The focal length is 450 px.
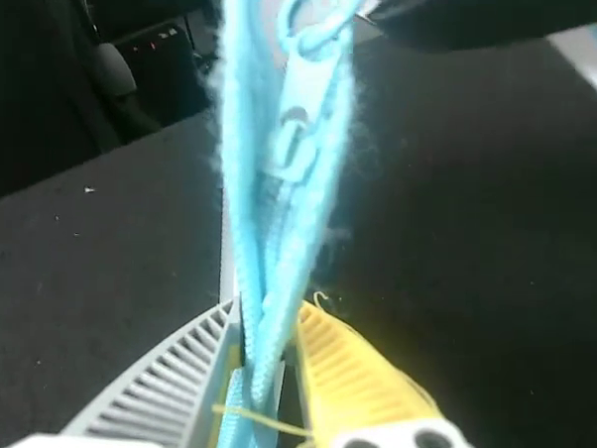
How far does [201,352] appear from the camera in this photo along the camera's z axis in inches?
3.96

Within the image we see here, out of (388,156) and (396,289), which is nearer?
(396,289)

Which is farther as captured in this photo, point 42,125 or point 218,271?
point 42,125

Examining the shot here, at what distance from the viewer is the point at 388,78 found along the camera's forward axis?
458 millimetres

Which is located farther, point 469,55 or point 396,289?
point 469,55

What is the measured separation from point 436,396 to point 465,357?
0.029 m

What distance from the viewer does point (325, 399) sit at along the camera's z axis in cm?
9.0

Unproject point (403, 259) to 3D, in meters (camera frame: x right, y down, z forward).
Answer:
(0.071, 0.024, 0.309)

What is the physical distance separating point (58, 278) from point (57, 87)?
0.337 m

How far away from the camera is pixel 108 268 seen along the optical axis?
0.363m

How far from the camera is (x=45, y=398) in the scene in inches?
11.56

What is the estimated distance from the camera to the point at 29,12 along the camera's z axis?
0.529m

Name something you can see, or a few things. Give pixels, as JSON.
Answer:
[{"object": "zipper slider", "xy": [291, 148]}, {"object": "pouch", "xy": [250, 188]}]

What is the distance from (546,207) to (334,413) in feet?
0.931

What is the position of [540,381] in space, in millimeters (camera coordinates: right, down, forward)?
(127, 82, 239)

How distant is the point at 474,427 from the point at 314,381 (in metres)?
0.175

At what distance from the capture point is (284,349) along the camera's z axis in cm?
11.2

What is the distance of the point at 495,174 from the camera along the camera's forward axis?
0.342m
